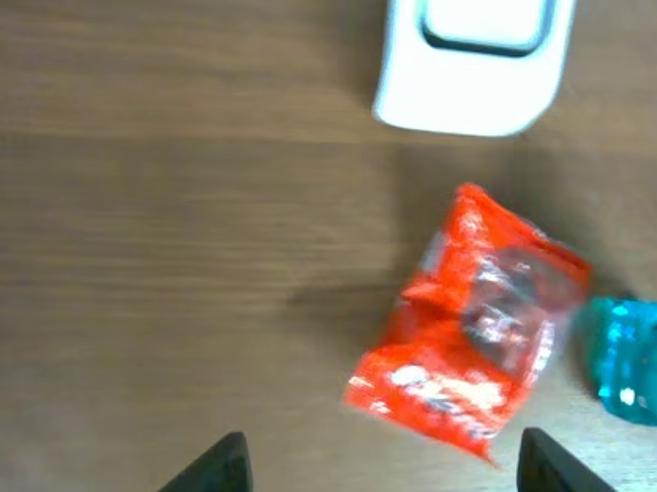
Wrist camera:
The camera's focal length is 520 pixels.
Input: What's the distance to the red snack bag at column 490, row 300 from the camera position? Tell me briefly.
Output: Around 287 mm.
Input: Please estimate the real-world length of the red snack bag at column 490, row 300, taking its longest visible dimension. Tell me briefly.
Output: About 134 mm, I think.
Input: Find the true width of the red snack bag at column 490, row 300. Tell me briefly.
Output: 89 mm wide.
